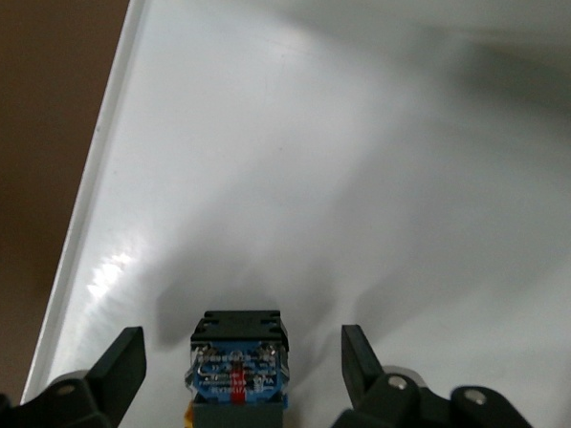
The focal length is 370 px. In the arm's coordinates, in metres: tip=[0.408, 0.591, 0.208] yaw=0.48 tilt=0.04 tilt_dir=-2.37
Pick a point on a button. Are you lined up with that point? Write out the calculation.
Button: pixel (238, 371)
Where the gripper would land: (242, 334)
Error right in the image ≈ 0.001 m
Error up in the image ≈ -0.003 m
Image right, in the arm's axes = (cos(yaw), sin(yaw)) = (cos(0.48), sin(0.48)) = (0.887, 0.462)
Image up, in the arm's axes = (-sin(yaw), cos(yaw)) = (-0.462, 0.887)
Move = error right × image right + error up × image up = 0.001 × (0.887, 0.462) + (-0.003) × (-0.462, 0.887) = (0.002, -0.002) m
Goal = tip + move = (0.408, 0.591) + (0.002, -0.002) = (0.410, 0.589) m
Length of the move = √(0.002² + (-0.002)²) = 0.003 m
Lined up (within 0.02 m)? 0.003 < 0.02, so yes
